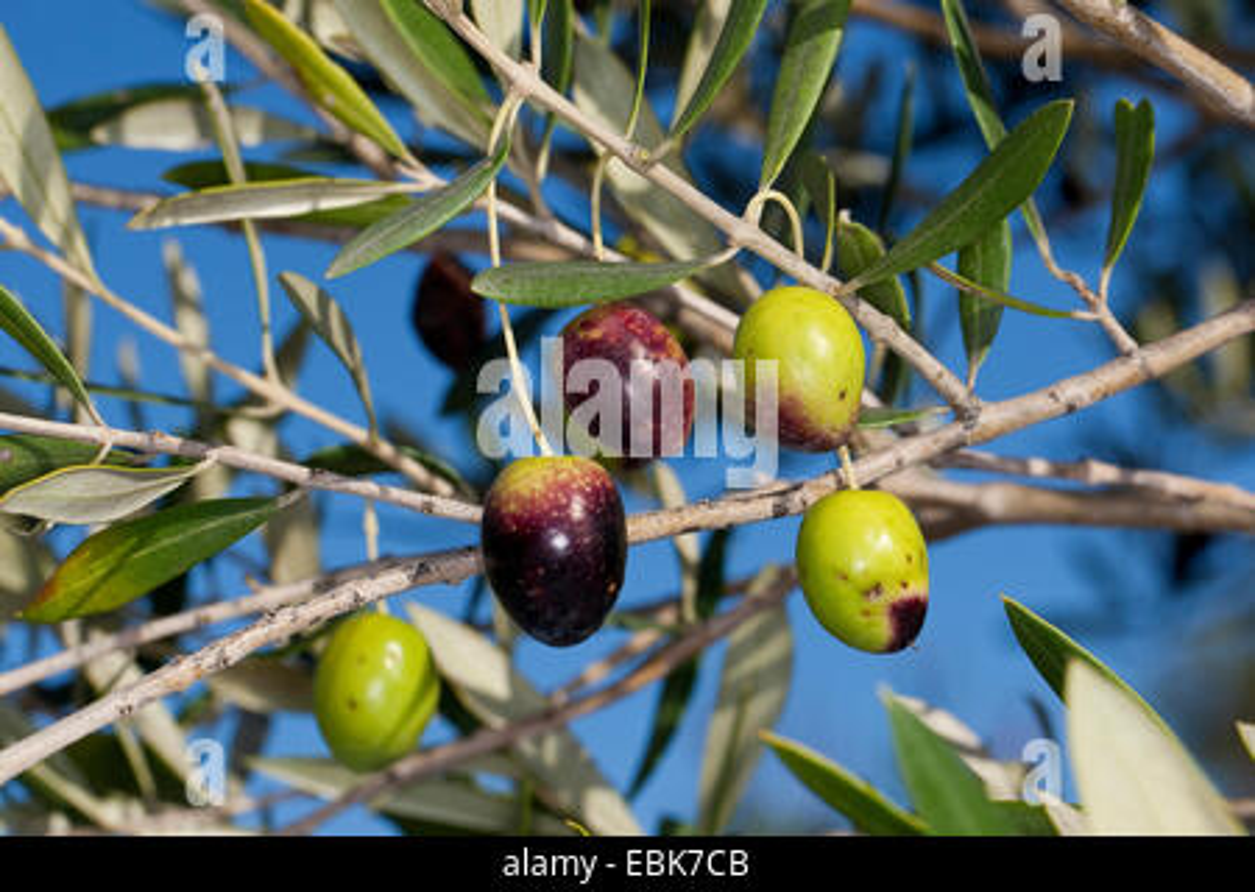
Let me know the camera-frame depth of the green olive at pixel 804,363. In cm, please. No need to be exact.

24 centimetres

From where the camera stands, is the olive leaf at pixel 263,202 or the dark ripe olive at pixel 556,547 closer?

The dark ripe olive

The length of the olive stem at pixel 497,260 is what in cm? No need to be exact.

4 centimetres

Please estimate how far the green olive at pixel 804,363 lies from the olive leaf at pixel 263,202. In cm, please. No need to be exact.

8 centimetres

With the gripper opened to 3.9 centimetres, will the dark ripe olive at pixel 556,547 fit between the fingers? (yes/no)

Yes

